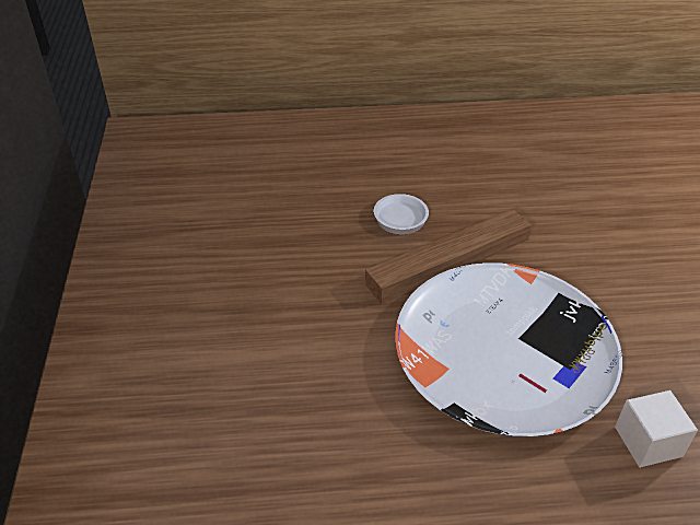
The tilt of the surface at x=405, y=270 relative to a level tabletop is 0 degrees.
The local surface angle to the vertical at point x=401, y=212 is 90 degrees.
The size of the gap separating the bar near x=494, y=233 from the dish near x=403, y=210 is 4.0 centimetres.
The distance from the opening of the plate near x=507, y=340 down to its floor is 1.6 centimetres.
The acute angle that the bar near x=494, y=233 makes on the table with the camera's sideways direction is 30 degrees.
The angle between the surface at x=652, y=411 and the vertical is 90 degrees.
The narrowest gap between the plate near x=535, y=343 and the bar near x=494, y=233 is 0.9 centimetres.
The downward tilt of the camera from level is 44 degrees.
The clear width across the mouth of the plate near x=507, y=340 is 20.9 centimetres.
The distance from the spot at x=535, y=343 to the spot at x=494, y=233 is 14.4 centimetres.
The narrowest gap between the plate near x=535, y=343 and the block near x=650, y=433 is 1.5 centimetres.
